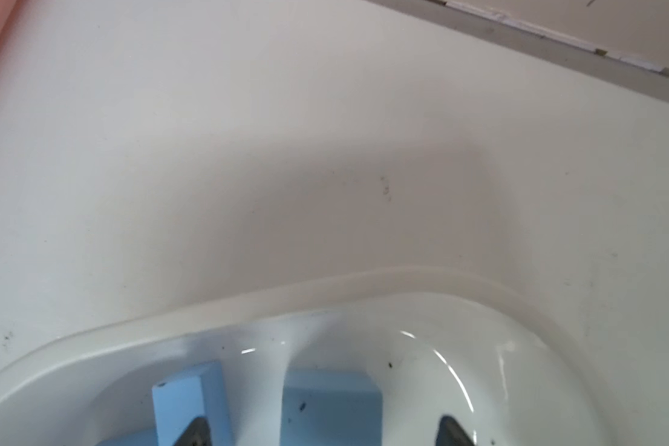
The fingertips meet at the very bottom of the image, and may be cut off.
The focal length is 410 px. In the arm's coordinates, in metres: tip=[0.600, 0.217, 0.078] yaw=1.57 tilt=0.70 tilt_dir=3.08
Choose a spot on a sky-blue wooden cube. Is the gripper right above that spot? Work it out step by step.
Sky-blue wooden cube: pixel (328, 444)
Spot straight below the gripper: (321, 412)
Offset right in the image ≈ 0.003 m
Offset up in the image ≈ -0.008 m
Image right, in the arm's axes = (cos(yaw), sin(yaw)) = (cos(1.57), sin(1.57)) = (0.001, 1.000)
Image up, in the arm's axes = (-sin(yaw), cos(yaw)) = (-1.000, 0.001)
Move = offset right × image right + offset up × image up = 0.003 × (0.001, 1.000) + (-0.008) × (-1.000, 0.001) = (0.008, 0.003) m
Target = tip + move = (0.600, 0.217) + (0.008, 0.003) = (0.608, 0.220) m
Length of the move = √(0.008² + 0.003²) = 0.009 m
Lined up (within 0.02 m)? 0.009 < 0.02, so yes
